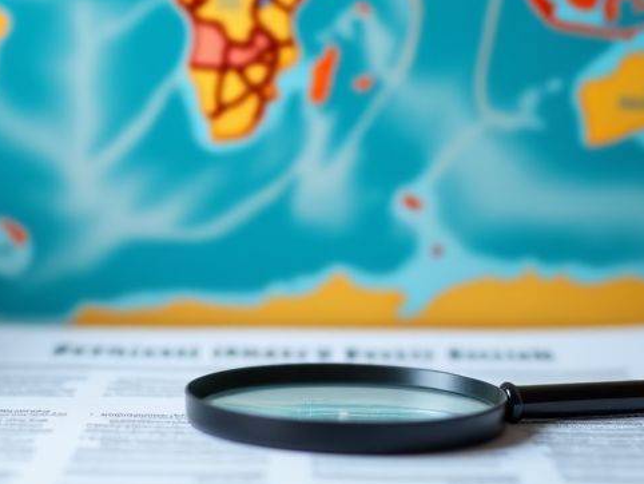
(1) Compute the real length of the black lens rim. Report lengths in inches. Digits only.
Solution: 3.4
(2) The magnifying glass handle at pixel (580, 400) to the black lens rim at pixel (336, 428), how far? Report lengths in inches. Digits only.
Solution: 3.4
(3) Give an estimate of the overall length of the magnifying glass lens. Report lengths in inches. Digits only.
Solution: 3.2
(4) Looking at this photo, what's the depth of the black lens rim? Report lengths in inches. Digits only.
Solution: 16.9
(5) I want to know how far the magnifying glass handle is from the camera. Report lengths in inches. Digits only.
Solution: 18.6
